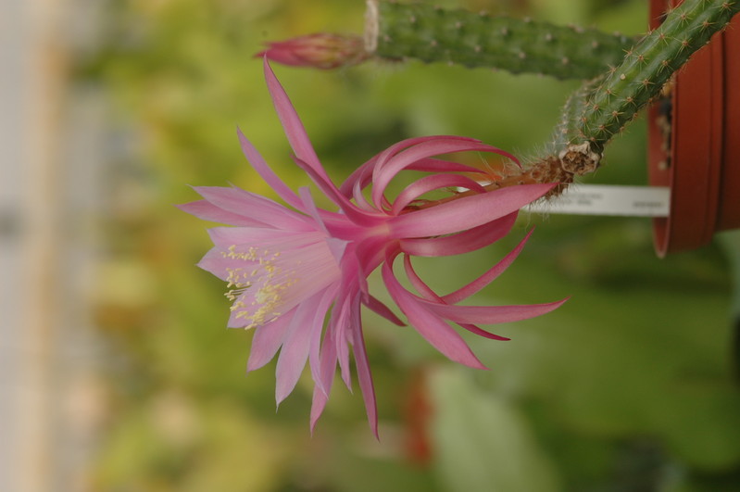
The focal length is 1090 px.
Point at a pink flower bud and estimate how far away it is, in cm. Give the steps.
Pixel: (317, 51)
Endpoints: (255, 55), (364, 50)
Size in the image = sqrt((364 - 255)^2 + (55 - 50)^2) = 109 px
Physical size: about 2.9 cm
Distance = focal length * physical size / size in the image = 1090 * 2.9 / 109 = 29.0 cm
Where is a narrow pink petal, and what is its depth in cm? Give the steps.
Pixel: (465, 211)
Endpoints: (391, 232), (554, 185)
Size in the image = sqrt((554 - 391)^2 + (232 - 185)^2) = 170 px
Physical size: about 3.4 cm
Distance = focal length * physical size / size in the image = 1090 * 3.4 / 170 = 21.8 cm
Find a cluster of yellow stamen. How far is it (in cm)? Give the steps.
Pixel: (260, 282)
Endpoints: (252, 246), (261, 324)
Size in the image = sqrt((261 - 252)^2 + (324 - 246)^2) = 79 px
Physical size: about 1.8 cm
Distance = focal length * physical size / size in the image = 1090 * 1.8 / 79 = 24.8 cm
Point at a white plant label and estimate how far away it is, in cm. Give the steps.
Pixel: (608, 201)
Endpoints: (524, 208), (669, 199)
Size in the image = sqrt((669 - 524)^2 + (208 - 199)^2) = 145 px
Physical size: about 3.6 cm
Distance = focal length * physical size / size in the image = 1090 * 3.6 / 145 = 27.1 cm
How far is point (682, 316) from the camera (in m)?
0.39
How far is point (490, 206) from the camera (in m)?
0.22
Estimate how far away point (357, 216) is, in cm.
23.1
